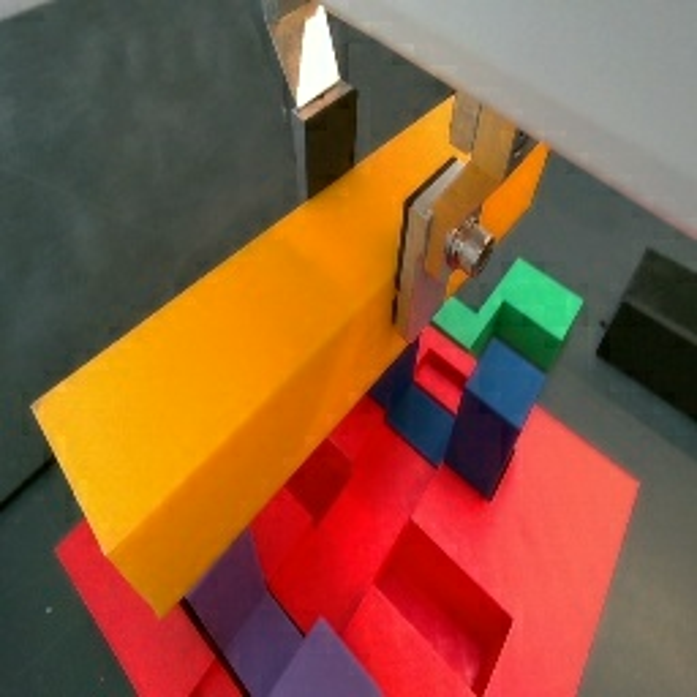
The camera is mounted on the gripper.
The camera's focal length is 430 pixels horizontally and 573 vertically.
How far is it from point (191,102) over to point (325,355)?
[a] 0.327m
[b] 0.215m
[a] 0.327m
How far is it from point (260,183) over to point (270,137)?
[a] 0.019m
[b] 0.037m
[b] 0.037m
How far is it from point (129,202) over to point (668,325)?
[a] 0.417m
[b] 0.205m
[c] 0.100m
[a] 0.417m
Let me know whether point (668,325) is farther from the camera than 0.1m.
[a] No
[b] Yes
[b] Yes
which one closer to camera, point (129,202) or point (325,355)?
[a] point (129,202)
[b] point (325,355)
[b] point (325,355)
